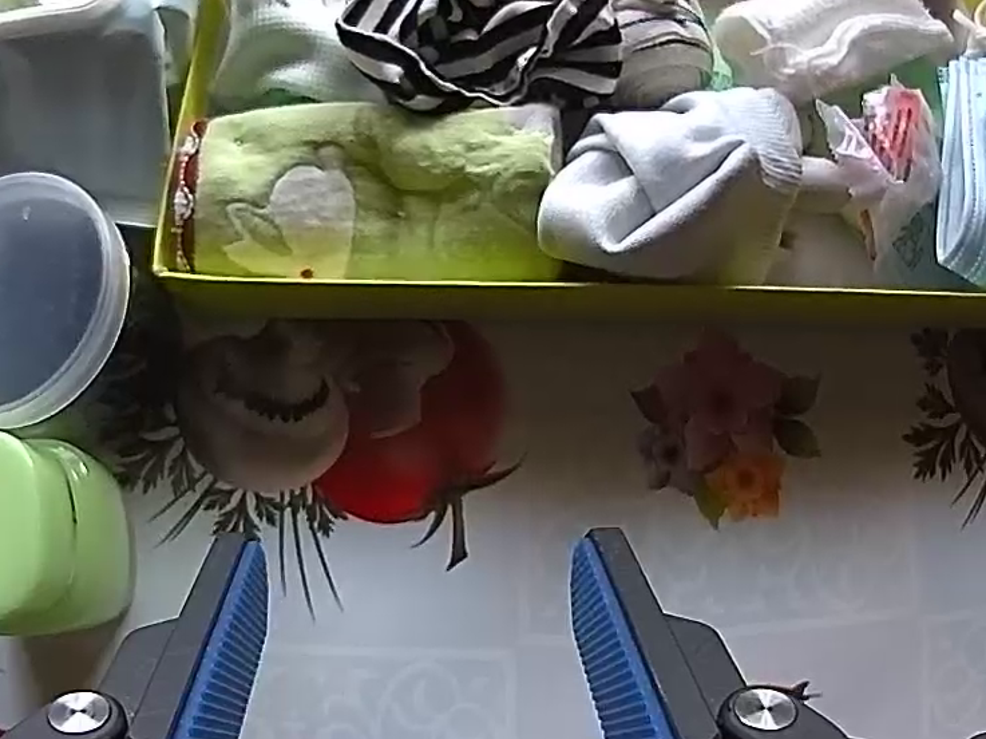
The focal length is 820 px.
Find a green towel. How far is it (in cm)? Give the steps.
Location: (336, 188)
Endpoints: (176, 190), (541, 193)
Apparent size = √((541 − 176)² + (193 − 190)²) = 365 px
Actual size ≈ 10.2 cm
Depth = focal length × actual size ÷ apparent size = 820 × 10.2 ÷ 365 = 22.9 cm
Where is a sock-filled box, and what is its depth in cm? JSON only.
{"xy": [269, 224], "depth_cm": 22.6}
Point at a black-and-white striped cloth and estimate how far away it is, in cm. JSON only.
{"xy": [470, 12], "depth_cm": 22.9}
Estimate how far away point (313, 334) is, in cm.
25.0
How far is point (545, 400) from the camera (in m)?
0.237
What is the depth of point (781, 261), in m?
0.230
